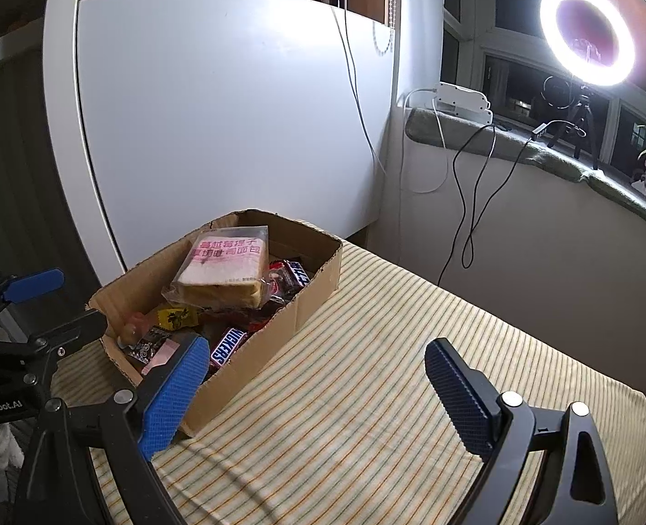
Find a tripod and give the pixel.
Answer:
[588, 31]

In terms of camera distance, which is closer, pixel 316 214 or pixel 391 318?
pixel 391 318

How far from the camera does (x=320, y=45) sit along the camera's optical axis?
0.375 m

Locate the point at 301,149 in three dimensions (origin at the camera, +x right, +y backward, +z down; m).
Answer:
(-0.036, -0.468, -0.198)

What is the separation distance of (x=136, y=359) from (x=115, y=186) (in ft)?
0.651

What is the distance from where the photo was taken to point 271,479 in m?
0.169

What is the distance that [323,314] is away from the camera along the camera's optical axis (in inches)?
12.71

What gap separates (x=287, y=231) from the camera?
0.374m

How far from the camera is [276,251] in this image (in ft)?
1.307

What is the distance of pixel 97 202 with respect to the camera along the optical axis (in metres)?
0.241

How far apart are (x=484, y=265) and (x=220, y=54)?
2.209 ft

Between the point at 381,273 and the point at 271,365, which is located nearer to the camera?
the point at 271,365

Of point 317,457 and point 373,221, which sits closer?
point 317,457

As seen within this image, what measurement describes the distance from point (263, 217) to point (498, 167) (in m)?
0.482

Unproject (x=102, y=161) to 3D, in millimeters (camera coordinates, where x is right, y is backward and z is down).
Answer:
(-247, -230, -114)

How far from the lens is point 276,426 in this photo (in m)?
0.209

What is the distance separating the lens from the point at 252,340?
0.701ft

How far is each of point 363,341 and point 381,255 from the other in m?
0.557
